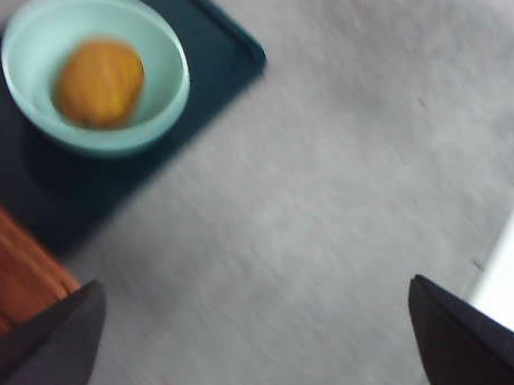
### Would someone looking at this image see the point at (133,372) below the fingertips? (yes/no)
yes

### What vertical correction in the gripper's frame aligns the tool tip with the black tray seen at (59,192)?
2.7 inches down

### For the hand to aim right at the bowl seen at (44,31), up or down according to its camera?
up

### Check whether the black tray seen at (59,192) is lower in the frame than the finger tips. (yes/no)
no

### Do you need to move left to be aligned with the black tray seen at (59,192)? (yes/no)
yes

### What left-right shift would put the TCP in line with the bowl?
6.2 inches to the left

